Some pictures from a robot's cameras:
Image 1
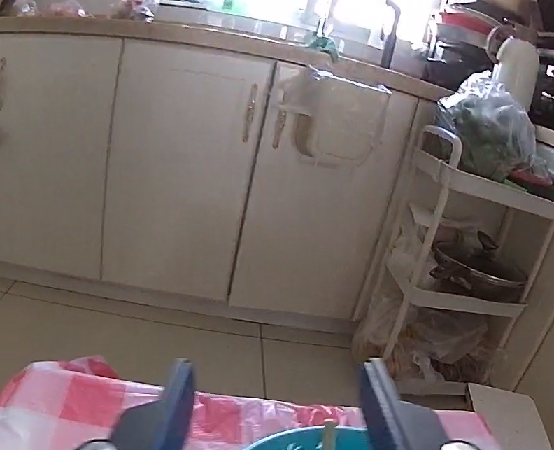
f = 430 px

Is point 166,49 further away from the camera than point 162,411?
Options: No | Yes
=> Yes
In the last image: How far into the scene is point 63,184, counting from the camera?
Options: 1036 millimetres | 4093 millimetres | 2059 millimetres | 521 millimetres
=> 1036 millimetres
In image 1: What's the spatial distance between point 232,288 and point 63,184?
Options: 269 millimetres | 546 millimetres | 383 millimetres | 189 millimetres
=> 546 millimetres
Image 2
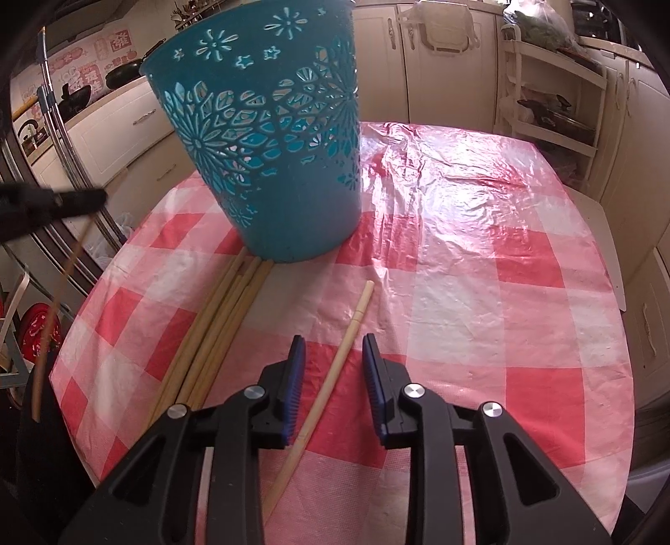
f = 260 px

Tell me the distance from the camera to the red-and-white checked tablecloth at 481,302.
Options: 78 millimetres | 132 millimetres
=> 132 millimetres
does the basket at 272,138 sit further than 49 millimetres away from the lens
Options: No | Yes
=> Yes
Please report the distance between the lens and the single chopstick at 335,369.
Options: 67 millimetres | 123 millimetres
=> 123 millimetres
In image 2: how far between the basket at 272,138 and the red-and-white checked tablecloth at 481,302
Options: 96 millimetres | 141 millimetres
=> 141 millimetres
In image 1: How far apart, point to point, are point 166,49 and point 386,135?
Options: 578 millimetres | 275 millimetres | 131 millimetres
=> 578 millimetres
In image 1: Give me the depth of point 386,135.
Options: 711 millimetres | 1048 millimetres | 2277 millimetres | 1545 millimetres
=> 1048 millimetres
